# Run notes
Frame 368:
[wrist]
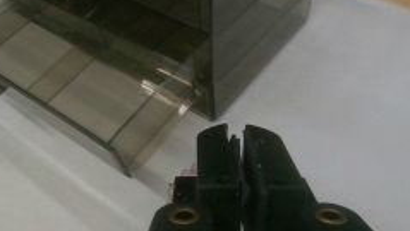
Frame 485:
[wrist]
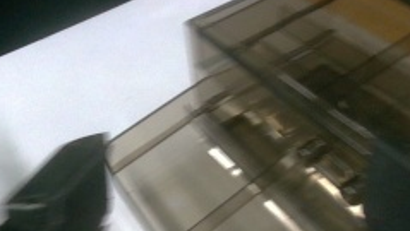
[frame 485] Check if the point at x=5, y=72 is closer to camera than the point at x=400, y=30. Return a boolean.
false

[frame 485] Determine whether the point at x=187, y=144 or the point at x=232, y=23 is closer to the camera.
the point at x=232, y=23

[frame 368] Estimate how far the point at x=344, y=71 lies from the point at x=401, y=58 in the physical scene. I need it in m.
0.047 m

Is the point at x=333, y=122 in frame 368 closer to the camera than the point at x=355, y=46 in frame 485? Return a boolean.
true

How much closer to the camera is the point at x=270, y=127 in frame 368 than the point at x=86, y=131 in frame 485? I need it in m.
0.066 m

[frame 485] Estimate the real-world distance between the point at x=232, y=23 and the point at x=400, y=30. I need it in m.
0.117 m

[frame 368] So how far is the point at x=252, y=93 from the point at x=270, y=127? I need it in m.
0.032 m

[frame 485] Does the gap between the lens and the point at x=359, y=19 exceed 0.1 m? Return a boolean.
true

